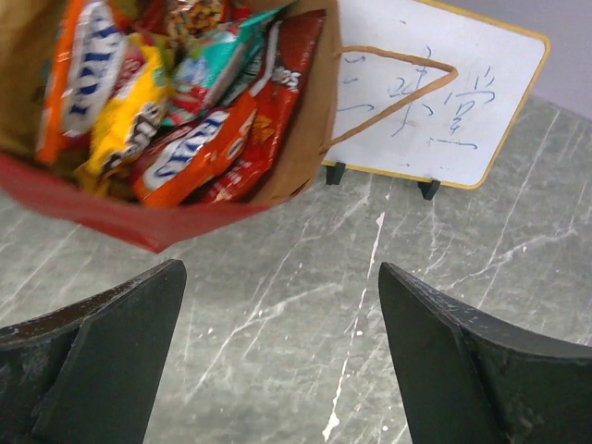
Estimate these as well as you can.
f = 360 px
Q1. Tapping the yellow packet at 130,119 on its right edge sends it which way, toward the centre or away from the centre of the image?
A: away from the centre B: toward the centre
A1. A

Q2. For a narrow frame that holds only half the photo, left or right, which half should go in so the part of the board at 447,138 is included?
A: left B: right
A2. B

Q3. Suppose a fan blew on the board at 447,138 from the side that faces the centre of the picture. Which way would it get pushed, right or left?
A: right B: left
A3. A

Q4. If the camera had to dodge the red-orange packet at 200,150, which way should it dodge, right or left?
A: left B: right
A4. B

